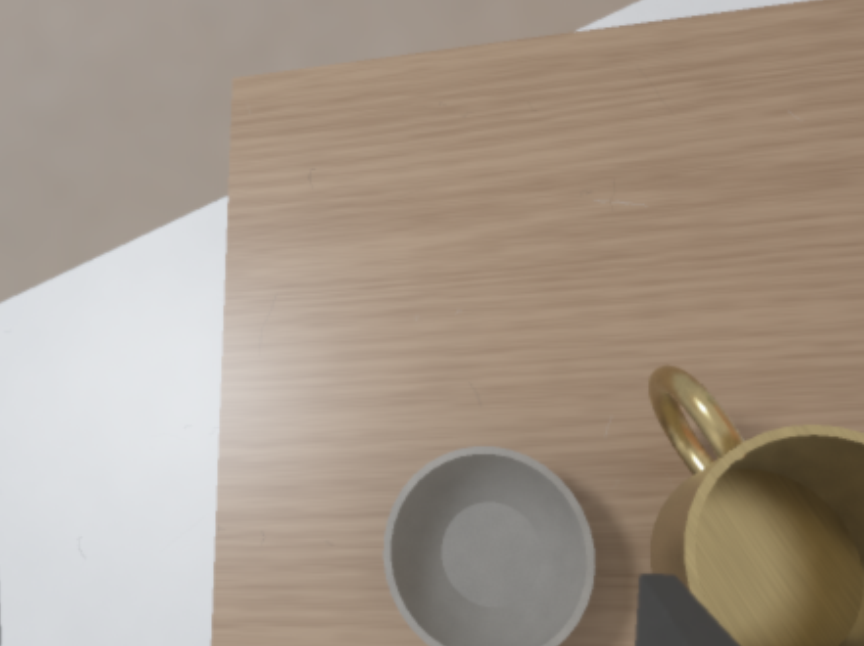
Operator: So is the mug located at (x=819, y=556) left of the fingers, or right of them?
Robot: right
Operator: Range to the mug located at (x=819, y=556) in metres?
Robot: 0.334
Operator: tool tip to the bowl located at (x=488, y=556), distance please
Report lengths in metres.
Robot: 0.266
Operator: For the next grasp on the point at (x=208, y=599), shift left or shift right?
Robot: left
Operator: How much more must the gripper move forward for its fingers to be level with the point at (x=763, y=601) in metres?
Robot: 0.206
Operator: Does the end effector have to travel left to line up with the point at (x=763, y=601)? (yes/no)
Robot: no
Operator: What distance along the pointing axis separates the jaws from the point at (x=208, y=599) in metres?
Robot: 0.253
